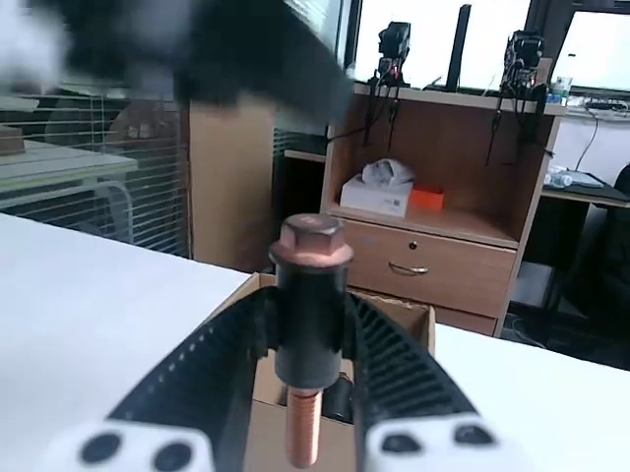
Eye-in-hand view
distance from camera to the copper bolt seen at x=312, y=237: 10.9 centimeters
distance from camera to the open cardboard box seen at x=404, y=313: 33.2 centimeters
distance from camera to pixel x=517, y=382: 33.3 centimeters
